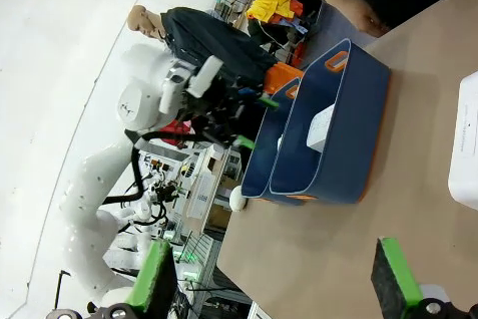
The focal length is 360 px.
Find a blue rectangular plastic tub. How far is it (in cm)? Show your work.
Position in the image: (333, 175)
Edges: (314, 197), (352, 45)
Span in pixels = √((352 - 314)² + (197 - 45)²) = 157 px
Real span ≈ 25.5 cm
Distance from the camera = focal length × real span / span in pixels = 360 × 25.5 / 157 = 58.5 cm
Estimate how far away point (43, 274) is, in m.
3.82
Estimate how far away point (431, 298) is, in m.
0.10
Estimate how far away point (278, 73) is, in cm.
231.0
